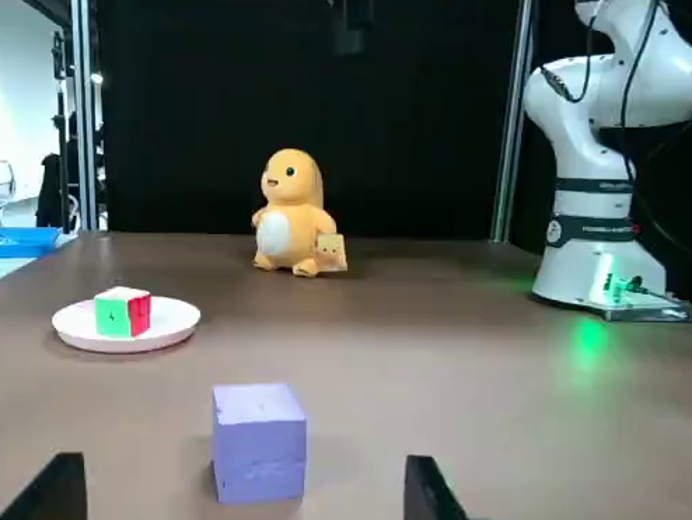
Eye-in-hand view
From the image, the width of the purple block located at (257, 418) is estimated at 0.062 meters.
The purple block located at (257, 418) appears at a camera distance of 0.363 meters.
